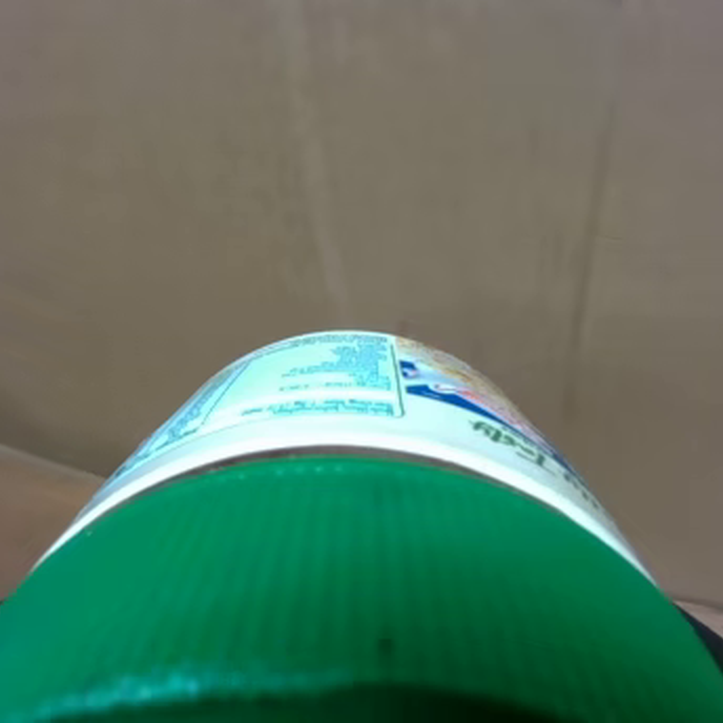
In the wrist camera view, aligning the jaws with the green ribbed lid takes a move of 0 inches left and 1 inch up.
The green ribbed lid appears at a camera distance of 2 inches.
